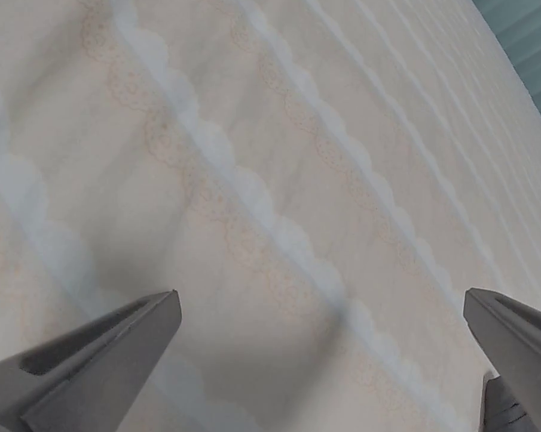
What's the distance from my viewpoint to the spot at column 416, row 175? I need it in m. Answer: 0.219
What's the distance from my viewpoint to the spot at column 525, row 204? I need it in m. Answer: 0.381
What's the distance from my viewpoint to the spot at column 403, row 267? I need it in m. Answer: 0.187
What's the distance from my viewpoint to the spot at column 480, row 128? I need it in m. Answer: 0.340
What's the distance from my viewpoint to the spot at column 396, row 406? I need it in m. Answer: 0.157
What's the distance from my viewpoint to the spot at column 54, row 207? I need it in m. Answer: 0.099
